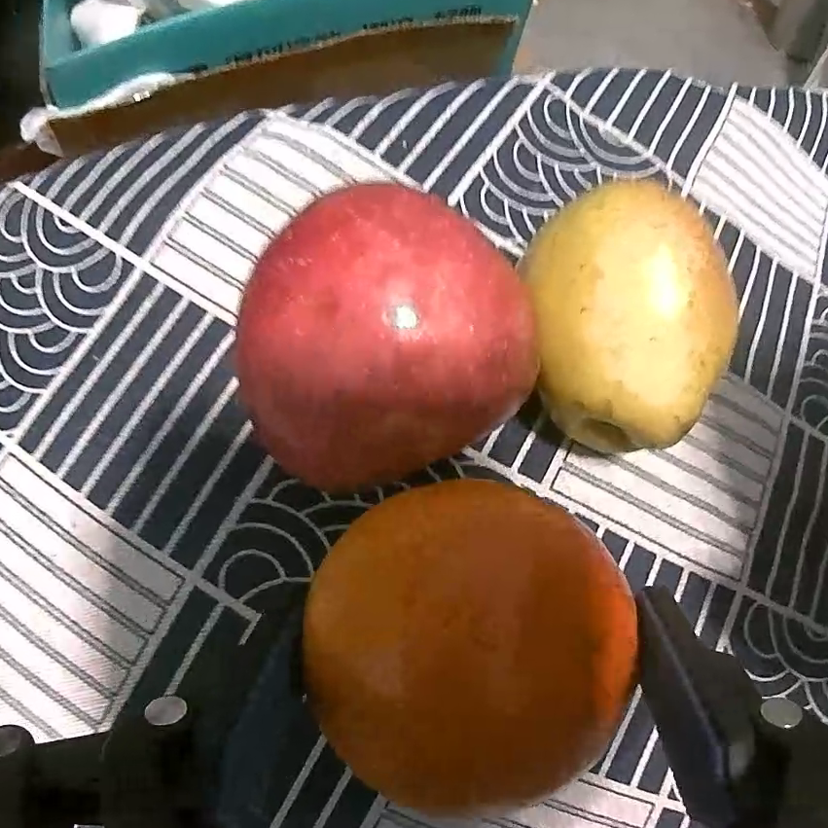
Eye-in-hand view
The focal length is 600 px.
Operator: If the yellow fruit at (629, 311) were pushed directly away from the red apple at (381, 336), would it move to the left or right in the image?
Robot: right
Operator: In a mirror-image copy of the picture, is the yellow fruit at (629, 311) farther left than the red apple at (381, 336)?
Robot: yes
